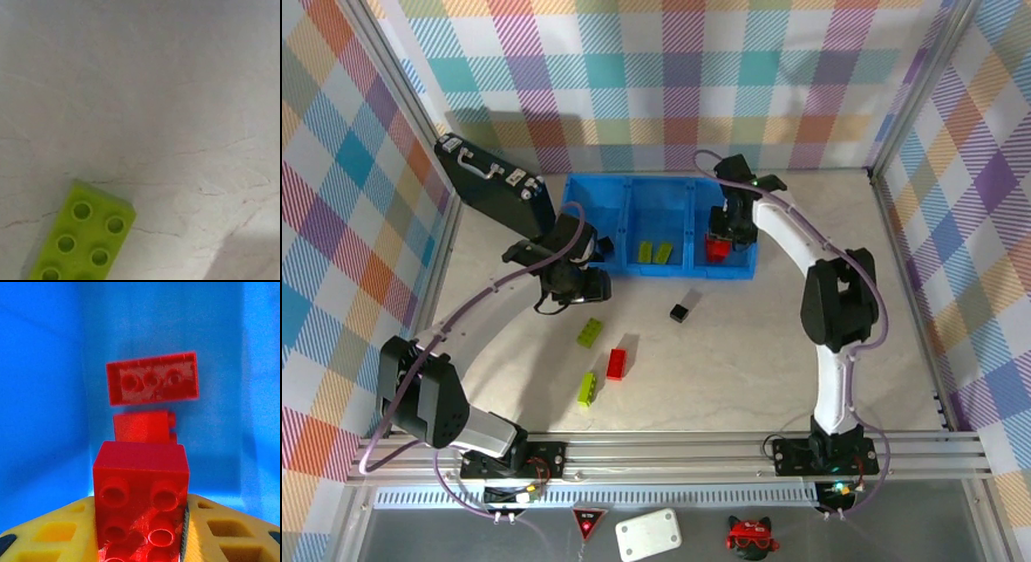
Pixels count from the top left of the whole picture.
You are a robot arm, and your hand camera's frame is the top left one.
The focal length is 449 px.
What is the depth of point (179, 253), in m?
0.228
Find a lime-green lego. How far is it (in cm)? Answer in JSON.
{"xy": [81, 254], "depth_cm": 19.8}
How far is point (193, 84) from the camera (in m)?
0.219
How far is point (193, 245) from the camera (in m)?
0.229
